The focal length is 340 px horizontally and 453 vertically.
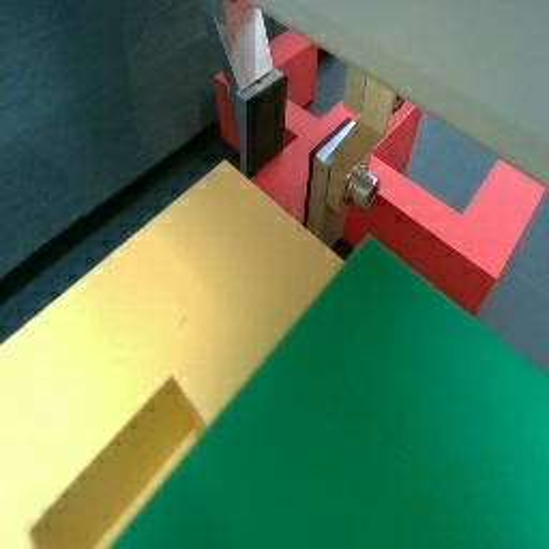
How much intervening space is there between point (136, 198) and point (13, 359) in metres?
0.117

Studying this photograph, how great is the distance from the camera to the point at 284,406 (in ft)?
0.140

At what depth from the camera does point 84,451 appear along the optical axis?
0.222ft

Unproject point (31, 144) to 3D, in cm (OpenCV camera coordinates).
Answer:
(-10.9, -4.6, 15.3)

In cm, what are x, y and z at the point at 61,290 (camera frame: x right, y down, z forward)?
(-9.7, 0.5, 15.5)

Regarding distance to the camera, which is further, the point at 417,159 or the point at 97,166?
the point at 417,159

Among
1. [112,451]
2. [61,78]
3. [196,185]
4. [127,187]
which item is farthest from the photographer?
[127,187]

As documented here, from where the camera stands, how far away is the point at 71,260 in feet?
0.539

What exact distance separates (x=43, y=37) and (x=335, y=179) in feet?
0.483

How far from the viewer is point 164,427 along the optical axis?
0.081 metres

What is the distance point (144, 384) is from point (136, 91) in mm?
144

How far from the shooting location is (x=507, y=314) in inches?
5.62

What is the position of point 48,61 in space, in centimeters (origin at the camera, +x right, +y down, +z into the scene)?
(-10.3, -7.6, 15.6)

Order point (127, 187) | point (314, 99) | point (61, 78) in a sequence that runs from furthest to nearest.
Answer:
point (314, 99) > point (127, 187) > point (61, 78)

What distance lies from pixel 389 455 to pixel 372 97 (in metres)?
0.076

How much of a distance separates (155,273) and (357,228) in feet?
0.320

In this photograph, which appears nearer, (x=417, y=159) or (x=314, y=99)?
(x=417, y=159)

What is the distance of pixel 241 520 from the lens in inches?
1.45

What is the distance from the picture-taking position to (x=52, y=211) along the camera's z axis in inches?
6.19

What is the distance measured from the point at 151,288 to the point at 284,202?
69mm

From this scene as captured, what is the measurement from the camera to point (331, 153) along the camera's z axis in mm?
110

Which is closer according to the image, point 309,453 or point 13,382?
point 309,453

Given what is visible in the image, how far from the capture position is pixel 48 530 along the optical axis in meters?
0.065
